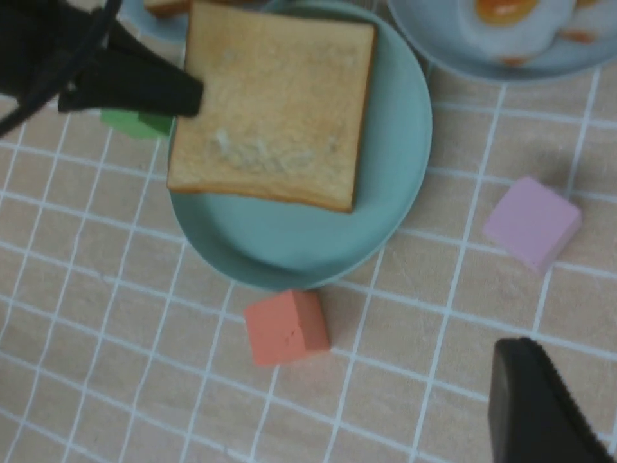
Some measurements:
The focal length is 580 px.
Tell me if the surface at (x=0, y=258) is nearer to the camera than 110 cm. Answer yes or no. Answer: yes
What is the Euclidean distance between the surface at (x=0, y=258) and the surface at (x=438, y=287) in cm? Reply in plain English. Answer: It's about 36.5 cm.
How far does the surface at (x=33, y=185) lie from the point of view of this shot in cm? Reply in plain English. Answer: Around 49.7 cm.
How far off is the surface at (x=522, y=69) from whoever took this picture in cm? Reply in plain English. Answer: That's 33.5 cm.
How far is the surface at (x=614, y=336) from me, looking through this camera in cm? Reply in plain English. Answer: About 29.0 cm.
